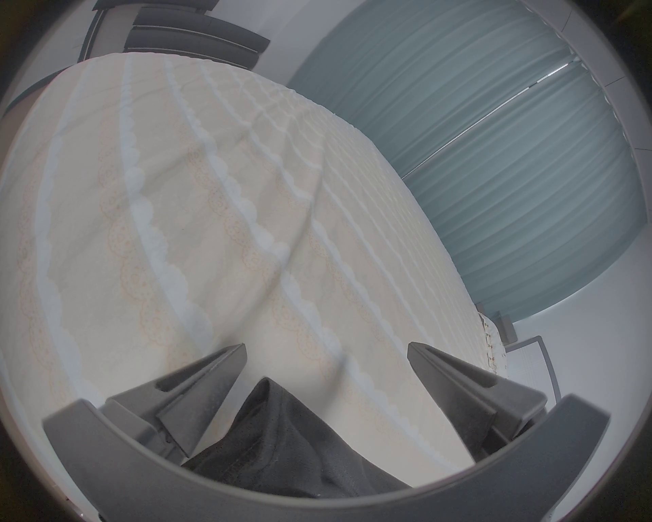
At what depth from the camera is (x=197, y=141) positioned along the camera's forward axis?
131mm

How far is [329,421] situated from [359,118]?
181.4 centimetres

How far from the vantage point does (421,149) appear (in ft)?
3.675

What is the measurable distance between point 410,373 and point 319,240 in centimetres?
20.3

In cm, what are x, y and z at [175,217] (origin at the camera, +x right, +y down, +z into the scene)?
(-10.5, -3.0, 9.9)

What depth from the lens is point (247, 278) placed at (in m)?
0.118

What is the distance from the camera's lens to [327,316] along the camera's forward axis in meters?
0.151

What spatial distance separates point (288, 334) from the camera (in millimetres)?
120

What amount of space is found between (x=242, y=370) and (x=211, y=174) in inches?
6.21

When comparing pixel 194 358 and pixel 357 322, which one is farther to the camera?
pixel 357 322

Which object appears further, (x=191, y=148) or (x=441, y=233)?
(x=441, y=233)

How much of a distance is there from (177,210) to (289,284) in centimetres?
10.3

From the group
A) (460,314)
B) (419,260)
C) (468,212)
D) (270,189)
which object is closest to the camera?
(270,189)

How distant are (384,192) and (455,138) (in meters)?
1.164

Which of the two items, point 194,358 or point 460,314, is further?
point 460,314

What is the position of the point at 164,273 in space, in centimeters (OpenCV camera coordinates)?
(-9.6, 0.7, 8.2)

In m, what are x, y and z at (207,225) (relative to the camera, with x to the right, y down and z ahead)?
(-0.086, -0.026, 0.113)

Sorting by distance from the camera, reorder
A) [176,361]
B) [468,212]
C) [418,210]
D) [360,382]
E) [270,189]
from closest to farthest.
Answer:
[176,361]
[360,382]
[270,189]
[418,210]
[468,212]

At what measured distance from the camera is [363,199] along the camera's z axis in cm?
33.5

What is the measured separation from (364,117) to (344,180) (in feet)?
4.785

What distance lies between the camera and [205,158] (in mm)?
132

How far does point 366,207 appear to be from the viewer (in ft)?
1.057

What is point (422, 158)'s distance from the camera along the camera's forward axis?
3.765 feet
